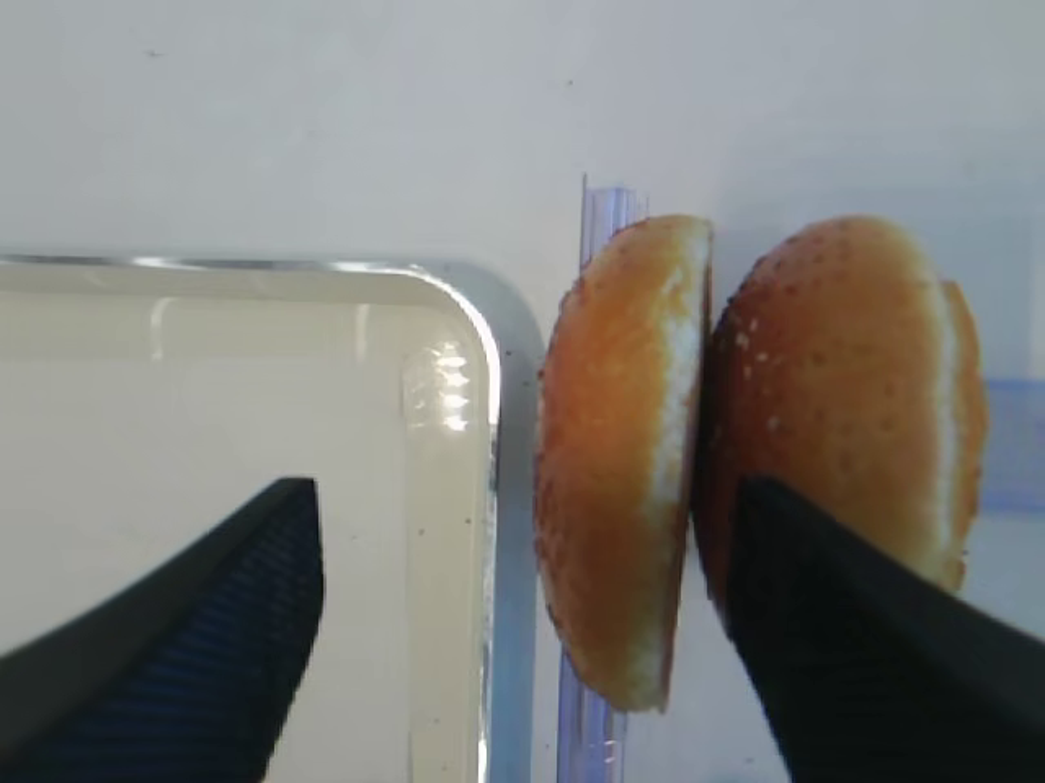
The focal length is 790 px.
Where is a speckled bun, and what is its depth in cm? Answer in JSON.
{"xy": [841, 393], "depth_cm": 12.4}
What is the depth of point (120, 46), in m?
0.244
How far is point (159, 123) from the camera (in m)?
0.244
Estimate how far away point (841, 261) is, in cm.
13.6
